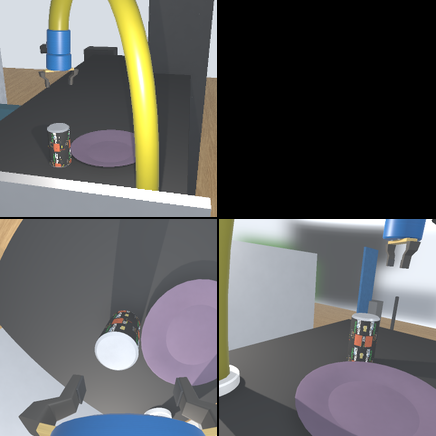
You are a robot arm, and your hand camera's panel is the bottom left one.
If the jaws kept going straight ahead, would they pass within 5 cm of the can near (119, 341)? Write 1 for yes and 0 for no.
1
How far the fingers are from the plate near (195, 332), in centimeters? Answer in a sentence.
The Euclidean distance from the gripper fingertips to the plate near (195, 332) is 26.8 cm.
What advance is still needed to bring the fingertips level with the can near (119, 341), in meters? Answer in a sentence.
Ignoring sideways offset, the can near (119, 341) is ahead of the fingertips along the gripper's axis by 0.113 m.
